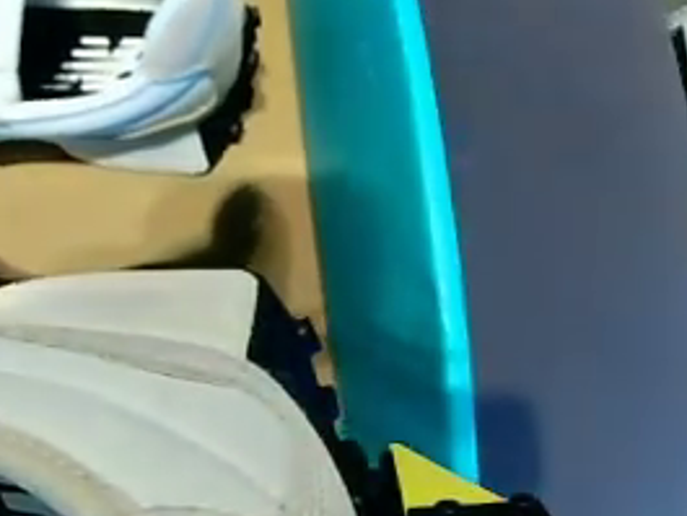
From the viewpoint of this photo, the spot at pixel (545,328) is 0.330 metres away.
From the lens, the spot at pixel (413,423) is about 0.192 metres away.
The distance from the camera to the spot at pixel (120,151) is 0.239 metres.
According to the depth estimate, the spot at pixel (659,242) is 0.359 metres from the camera.
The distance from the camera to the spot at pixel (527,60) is 0.332 metres.
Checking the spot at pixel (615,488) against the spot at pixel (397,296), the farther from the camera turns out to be the spot at pixel (615,488).
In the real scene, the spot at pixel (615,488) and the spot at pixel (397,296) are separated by 0.292 metres, point to point.
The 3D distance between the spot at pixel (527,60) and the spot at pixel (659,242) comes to 0.167 metres.
